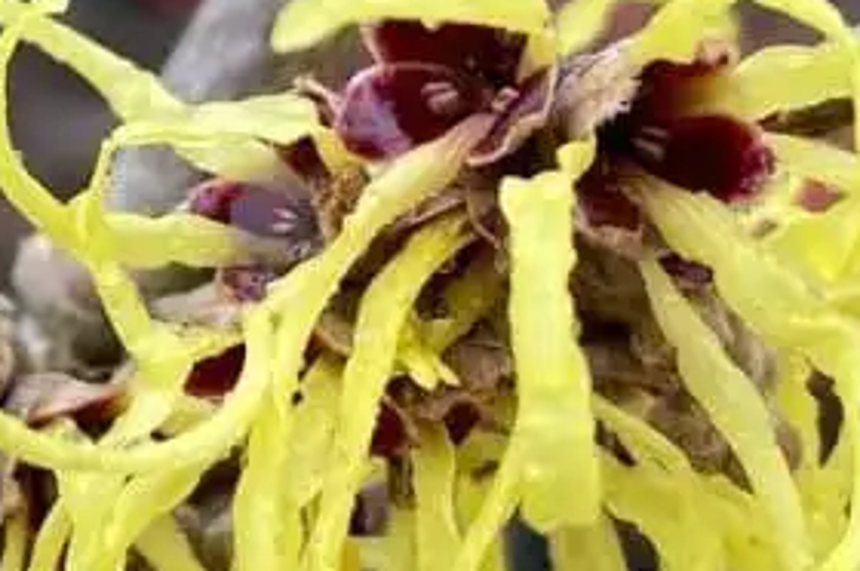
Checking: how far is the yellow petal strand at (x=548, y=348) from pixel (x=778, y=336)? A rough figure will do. 1 centimetre
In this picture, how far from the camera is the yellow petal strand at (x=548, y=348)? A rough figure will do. 15 centimetres
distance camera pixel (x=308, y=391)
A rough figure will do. 16 centimetres
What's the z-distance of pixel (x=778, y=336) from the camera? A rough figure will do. 15 centimetres
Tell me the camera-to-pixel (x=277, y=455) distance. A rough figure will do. 15 centimetres
